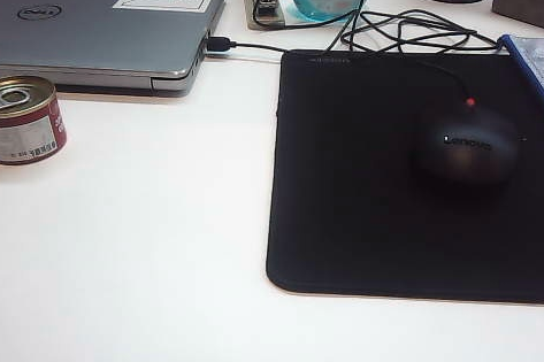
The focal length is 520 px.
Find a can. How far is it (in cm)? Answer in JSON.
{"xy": [15, 113], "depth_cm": 32.5}
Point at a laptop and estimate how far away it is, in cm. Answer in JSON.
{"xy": [92, 32], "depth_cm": 46.2}
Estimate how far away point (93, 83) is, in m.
0.414
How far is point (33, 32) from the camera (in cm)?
46.1
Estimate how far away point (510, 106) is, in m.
0.400
